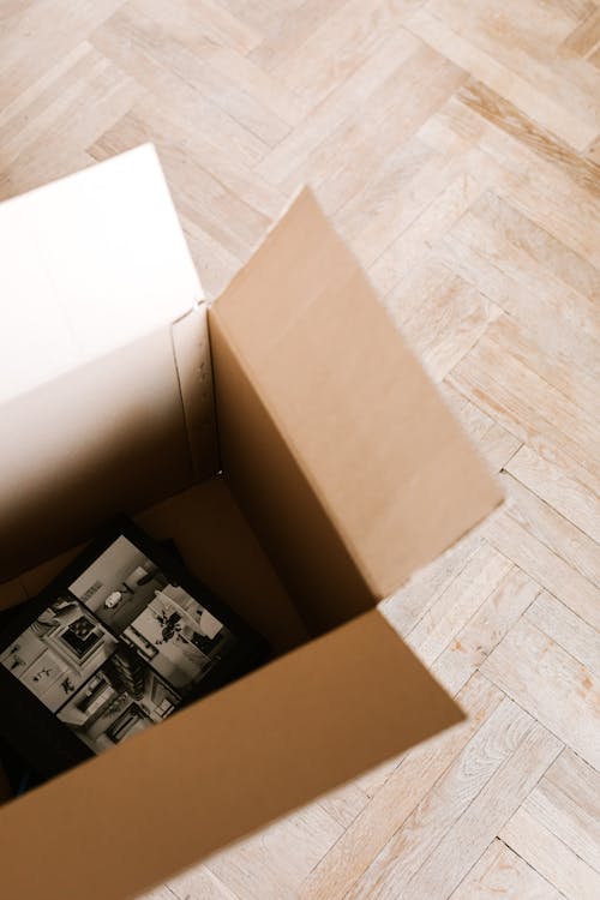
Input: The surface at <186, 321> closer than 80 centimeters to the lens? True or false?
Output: False.
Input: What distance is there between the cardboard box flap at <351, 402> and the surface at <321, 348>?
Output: 57 millimeters.
